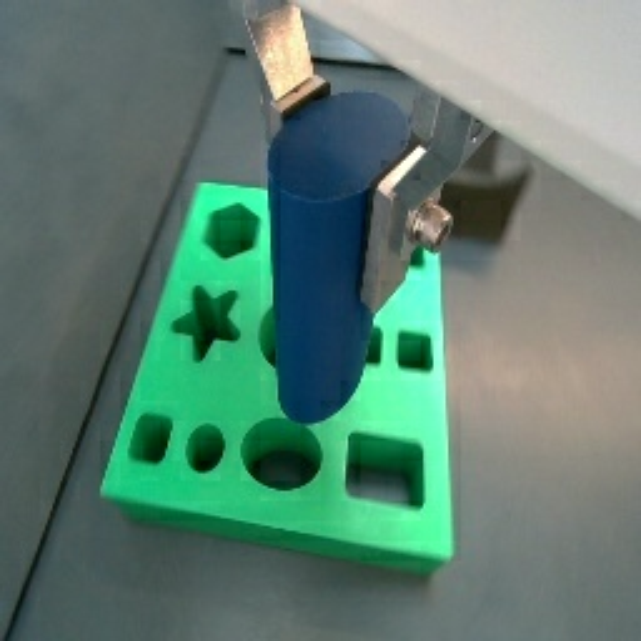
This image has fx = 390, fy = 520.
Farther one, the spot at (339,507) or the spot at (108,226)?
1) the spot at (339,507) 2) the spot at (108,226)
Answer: 2
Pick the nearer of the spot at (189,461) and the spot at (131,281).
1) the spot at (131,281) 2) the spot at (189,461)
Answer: 2
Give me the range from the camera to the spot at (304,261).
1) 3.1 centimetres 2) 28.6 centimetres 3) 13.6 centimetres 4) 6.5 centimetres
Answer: 3
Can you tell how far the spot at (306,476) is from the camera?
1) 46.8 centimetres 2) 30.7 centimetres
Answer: 2
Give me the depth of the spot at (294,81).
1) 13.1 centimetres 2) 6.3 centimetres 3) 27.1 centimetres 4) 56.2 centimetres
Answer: 1
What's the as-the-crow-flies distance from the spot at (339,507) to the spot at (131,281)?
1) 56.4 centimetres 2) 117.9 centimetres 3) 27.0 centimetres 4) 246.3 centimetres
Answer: 3
